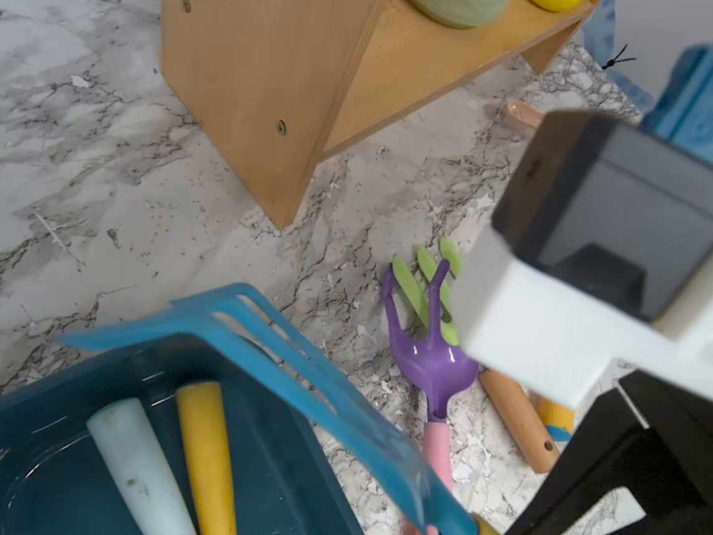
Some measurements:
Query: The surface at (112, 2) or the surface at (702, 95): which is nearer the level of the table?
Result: the surface at (112, 2)
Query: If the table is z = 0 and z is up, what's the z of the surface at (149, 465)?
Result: 4.3 cm
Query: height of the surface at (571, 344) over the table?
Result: 22.1 cm
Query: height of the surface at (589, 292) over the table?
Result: 22.7 cm
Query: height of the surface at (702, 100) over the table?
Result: 24.4 cm
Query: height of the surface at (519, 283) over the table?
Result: 22.3 cm
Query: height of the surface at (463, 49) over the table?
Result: 7.5 cm
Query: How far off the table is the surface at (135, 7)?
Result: 0.0 cm
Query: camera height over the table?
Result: 28.0 cm
